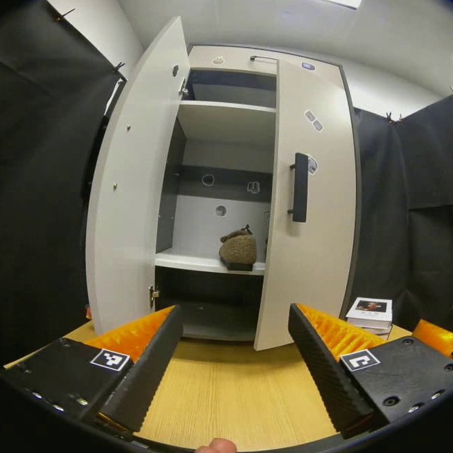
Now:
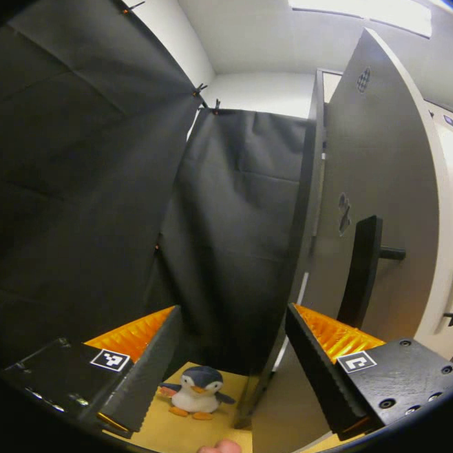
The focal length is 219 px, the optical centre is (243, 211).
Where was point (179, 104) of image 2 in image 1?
[99, 82]
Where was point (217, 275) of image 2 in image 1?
hidden
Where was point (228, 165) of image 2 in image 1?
hidden
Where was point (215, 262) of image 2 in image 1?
hidden
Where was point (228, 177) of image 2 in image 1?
hidden
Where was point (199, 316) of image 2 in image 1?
hidden
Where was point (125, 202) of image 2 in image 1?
[56, 163]
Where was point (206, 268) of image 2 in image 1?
hidden
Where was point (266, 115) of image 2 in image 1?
hidden
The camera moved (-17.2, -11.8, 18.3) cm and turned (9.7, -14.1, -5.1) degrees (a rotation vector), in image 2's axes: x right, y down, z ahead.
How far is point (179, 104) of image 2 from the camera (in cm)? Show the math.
Match in image 1: (99, 82)
Lens distortion: too large to triangulate
Depth ≈ 77.7 cm
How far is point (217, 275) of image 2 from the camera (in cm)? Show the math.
Match in image 1: hidden, so can't triangulate
Depth ≈ 77.3 cm
